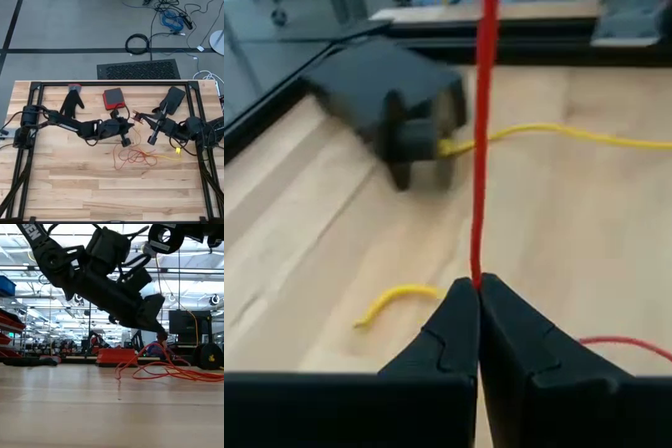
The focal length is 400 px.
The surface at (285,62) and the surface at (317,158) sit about 258 cm from each other.
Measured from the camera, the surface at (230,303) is 23 cm away.
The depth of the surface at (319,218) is 28 cm.
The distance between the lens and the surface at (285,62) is 254 cm.
